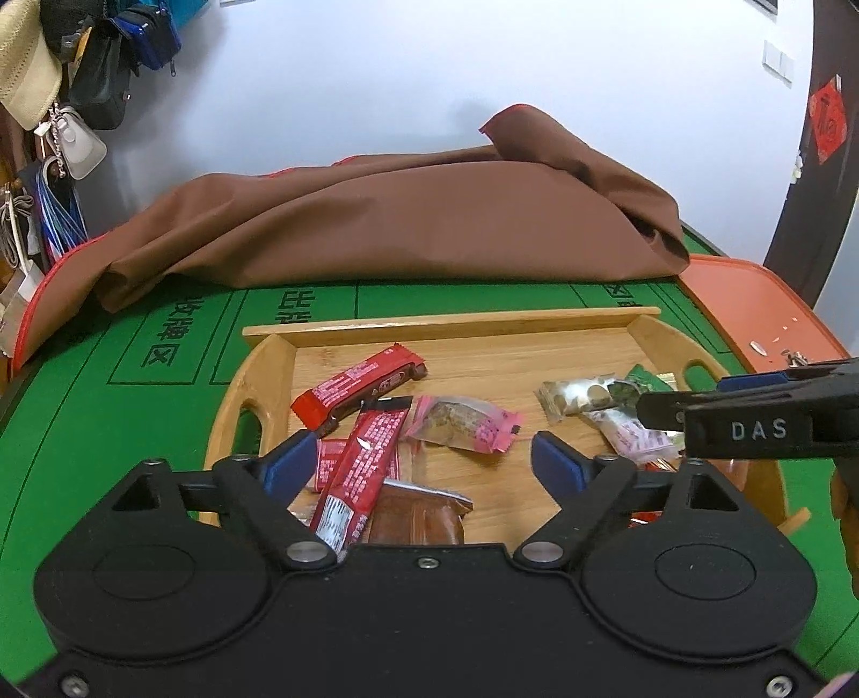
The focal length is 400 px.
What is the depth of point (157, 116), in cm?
66.1
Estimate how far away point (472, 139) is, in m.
0.81
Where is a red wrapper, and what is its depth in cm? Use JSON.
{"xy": [370, 461], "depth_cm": 20.3}
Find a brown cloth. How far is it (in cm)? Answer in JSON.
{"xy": [402, 225], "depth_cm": 38.4}
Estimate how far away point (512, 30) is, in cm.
65.5
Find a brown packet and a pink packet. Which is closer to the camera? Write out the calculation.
Brown packet: pixel (419, 515), depth ≈ 18.1 cm
Pink packet: pixel (461, 429), depth ≈ 21.7 cm
Comparison: 18.1 < 21.7
Answer: brown packet
